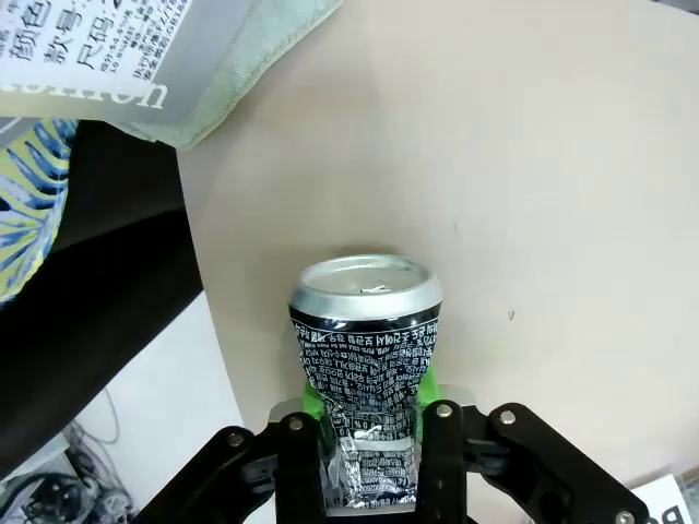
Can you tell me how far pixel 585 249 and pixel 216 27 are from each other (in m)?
0.168

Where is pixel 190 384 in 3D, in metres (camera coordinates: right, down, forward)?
(-0.479, 0.351, 1.096)

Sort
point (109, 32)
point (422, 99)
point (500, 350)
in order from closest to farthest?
point (109, 32), point (422, 99), point (500, 350)

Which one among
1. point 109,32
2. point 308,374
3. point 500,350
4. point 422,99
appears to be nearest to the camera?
point 109,32

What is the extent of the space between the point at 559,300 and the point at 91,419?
1.579 meters

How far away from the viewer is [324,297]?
11.7 cm

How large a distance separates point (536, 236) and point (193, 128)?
0.469ft

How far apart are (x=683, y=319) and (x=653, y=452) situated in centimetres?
9.9

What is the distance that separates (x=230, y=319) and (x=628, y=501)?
162mm

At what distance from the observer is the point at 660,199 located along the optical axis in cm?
14.6

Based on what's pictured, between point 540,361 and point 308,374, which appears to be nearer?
point 308,374

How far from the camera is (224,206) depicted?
157 millimetres

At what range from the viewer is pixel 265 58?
13.0 centimetres

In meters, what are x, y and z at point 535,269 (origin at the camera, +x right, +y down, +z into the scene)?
(0.081, 0.000, 0.158)

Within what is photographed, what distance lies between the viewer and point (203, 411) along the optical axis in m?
1.118

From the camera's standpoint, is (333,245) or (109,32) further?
(333,245)

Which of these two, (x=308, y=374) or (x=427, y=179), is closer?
(x=308, y=374)

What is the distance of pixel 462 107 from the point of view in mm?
142

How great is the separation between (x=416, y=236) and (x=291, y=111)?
2.78 inches

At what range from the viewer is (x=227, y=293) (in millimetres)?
167

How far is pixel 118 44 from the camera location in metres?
0.071

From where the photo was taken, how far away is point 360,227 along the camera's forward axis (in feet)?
0.515

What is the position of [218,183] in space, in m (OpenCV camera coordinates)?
(-0.054, -0.035, 0.155)
